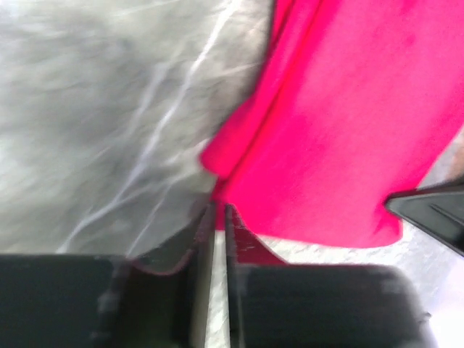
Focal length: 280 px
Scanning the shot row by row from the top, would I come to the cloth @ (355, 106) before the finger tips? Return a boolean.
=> True.
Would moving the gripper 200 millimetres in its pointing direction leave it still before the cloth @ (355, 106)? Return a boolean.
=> False
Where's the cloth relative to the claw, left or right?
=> Right.
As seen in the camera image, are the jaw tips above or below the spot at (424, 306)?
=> Above.
